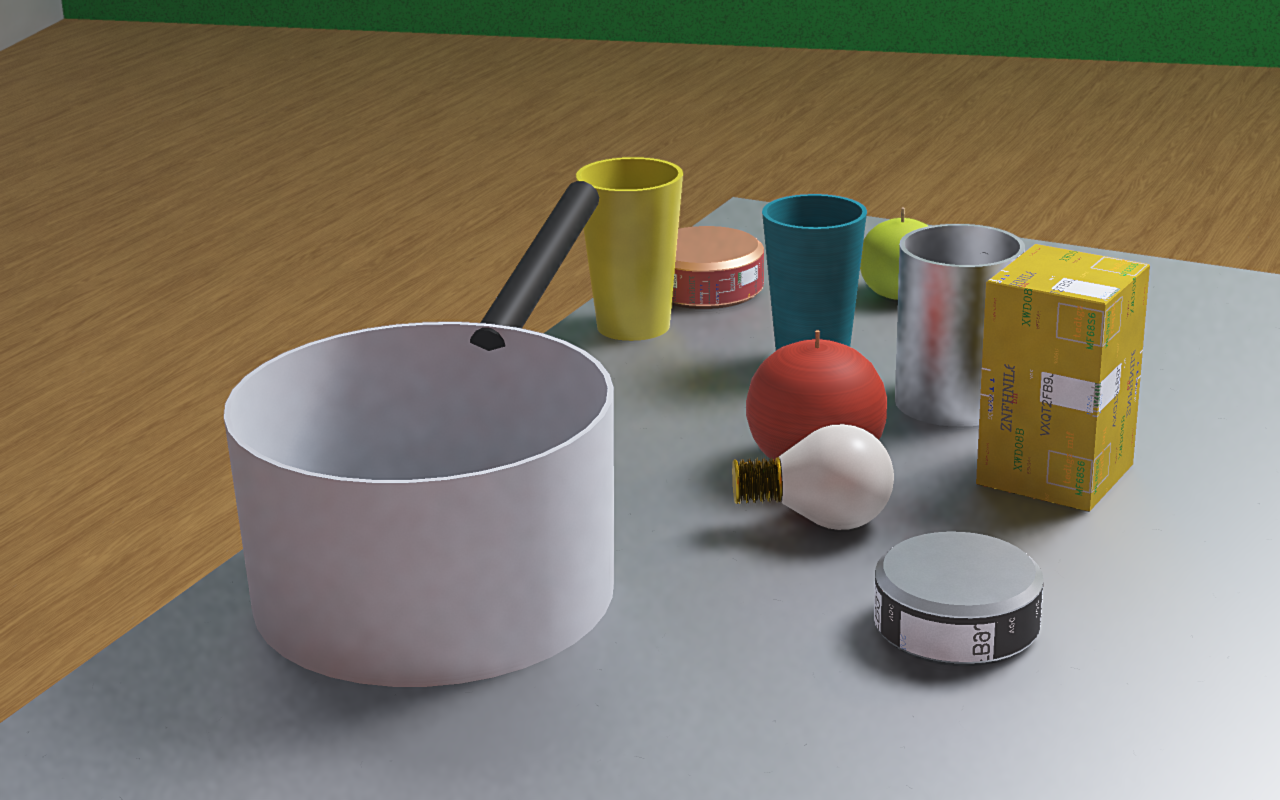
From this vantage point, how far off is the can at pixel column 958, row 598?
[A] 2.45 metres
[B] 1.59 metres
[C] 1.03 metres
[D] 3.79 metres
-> C
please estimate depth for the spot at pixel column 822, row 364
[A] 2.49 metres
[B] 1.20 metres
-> B
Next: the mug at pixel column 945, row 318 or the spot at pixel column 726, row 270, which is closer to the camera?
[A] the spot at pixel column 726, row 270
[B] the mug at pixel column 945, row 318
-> B
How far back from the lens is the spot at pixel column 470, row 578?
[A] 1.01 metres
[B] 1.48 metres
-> A
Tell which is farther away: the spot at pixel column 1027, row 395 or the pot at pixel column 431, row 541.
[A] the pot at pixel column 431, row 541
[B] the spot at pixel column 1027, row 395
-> B
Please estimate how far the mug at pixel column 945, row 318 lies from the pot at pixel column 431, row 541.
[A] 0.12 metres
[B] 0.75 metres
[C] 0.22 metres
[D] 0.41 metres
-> D
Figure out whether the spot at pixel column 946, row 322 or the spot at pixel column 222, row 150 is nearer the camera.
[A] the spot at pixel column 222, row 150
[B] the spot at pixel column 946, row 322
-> B
